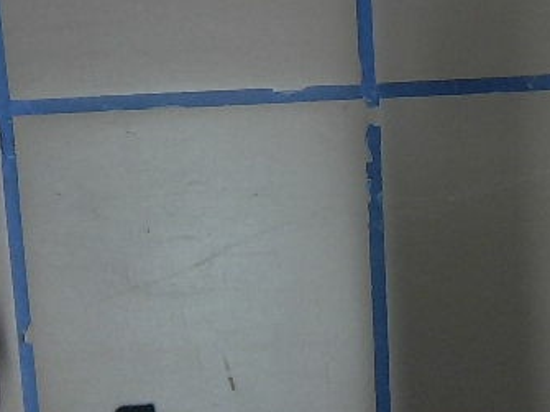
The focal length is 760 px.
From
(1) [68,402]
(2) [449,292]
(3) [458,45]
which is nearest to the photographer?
(3) [458,45]

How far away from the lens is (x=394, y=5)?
0.476 metres

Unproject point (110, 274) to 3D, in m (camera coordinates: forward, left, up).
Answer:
(0.526, 0.110, -0.046)

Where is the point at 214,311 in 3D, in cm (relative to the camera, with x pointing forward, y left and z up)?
(52.6, 4.1, -7.0)

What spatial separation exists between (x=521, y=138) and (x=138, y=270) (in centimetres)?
26.9

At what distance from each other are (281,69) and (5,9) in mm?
182

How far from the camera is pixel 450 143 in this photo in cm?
49.1

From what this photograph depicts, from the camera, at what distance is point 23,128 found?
51.1 centimetres

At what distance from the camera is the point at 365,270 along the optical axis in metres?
0.512

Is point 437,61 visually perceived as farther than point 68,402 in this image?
No

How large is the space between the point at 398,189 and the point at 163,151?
157 mm

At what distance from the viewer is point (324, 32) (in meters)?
0.483

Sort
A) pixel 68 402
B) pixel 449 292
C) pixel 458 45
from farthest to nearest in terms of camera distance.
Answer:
pixel 68 402
pixel 449 292
pixel 458 45

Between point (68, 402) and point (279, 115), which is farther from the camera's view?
point (68, 402)

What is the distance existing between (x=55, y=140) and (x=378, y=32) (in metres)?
0.224

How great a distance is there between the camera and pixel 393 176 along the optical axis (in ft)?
1.634

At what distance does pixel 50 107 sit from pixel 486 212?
0.969 feet

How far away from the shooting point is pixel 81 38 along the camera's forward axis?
49.6 centimetres

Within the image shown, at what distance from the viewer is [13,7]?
0.495 m

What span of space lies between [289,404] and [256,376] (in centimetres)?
3.0

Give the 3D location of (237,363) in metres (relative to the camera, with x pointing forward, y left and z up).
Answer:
(0.532, 0.025, -0.107)

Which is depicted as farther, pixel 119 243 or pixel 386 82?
pixel 119 243

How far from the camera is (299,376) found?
53.0 cm
